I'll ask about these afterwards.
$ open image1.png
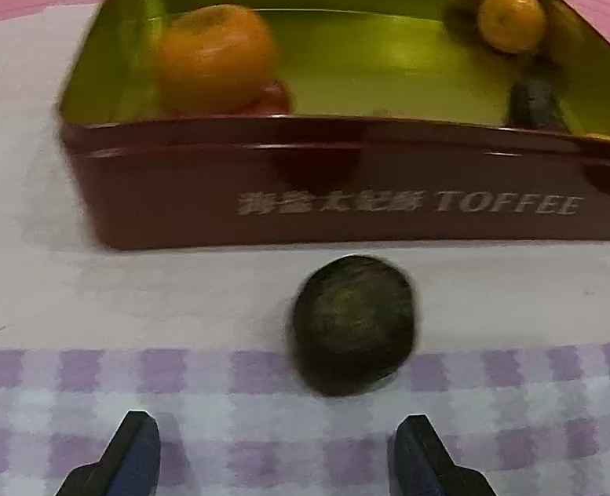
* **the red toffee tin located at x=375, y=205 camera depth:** 15 centimeters
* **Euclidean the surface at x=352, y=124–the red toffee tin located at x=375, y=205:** 3 centimeters
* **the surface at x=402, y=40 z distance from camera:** 26 centimeters
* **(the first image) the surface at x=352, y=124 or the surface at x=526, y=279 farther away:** The surface at x=526, y=279
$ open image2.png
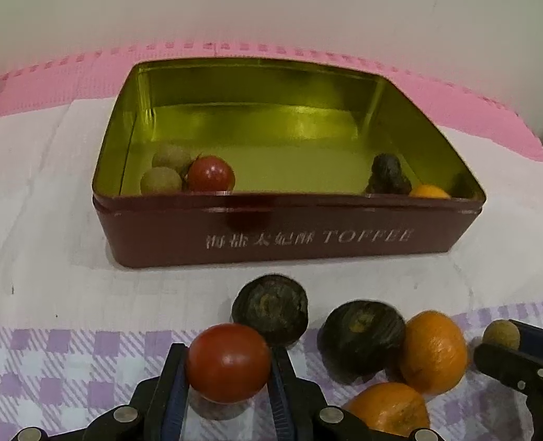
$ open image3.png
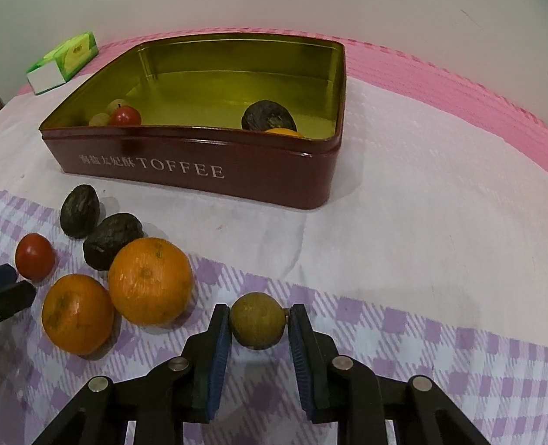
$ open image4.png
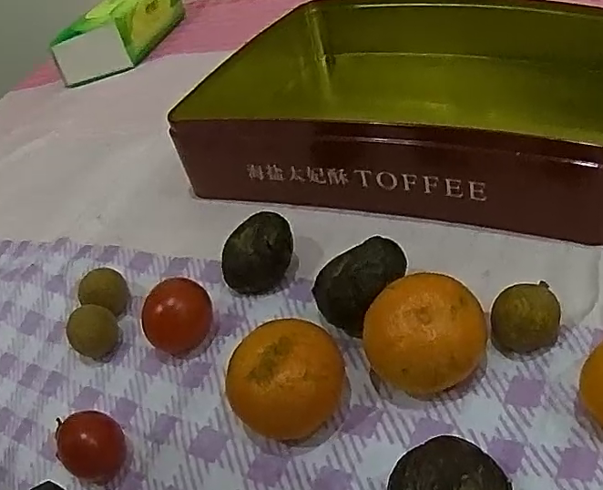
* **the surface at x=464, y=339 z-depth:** 17 centimeters
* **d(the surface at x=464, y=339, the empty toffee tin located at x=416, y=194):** 9 centimeters
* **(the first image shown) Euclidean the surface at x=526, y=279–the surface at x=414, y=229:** 5 centimeters
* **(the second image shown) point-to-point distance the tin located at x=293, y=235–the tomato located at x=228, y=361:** 8 centimeters
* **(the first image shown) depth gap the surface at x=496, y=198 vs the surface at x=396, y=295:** 3 centimeters
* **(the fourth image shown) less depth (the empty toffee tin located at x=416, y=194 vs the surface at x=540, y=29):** The empty toffee tin located at x=416, y=194
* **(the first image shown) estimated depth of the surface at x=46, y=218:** 16 centimeters
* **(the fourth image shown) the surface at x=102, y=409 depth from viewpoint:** 23 centimeters
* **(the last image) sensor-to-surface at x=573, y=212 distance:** 22 centimeters
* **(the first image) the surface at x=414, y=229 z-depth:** 16 centimeters
